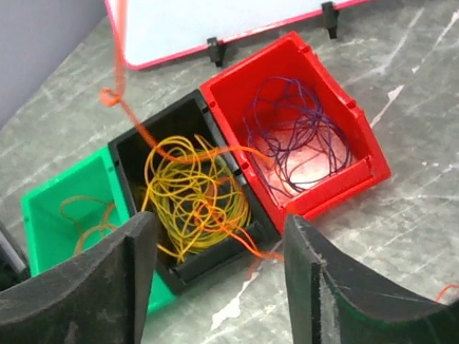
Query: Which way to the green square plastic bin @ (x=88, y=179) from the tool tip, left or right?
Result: Easy: left.
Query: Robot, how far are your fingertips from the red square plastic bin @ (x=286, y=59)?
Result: Looks like 15.2 in.
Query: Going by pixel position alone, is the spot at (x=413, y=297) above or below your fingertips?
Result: The spot at (x=413, y=297) appears below the fingertips in the image.
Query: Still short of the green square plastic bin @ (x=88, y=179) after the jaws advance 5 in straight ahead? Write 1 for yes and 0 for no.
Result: 1
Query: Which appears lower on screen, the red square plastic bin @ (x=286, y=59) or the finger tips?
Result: The finger tips are lower in the image.
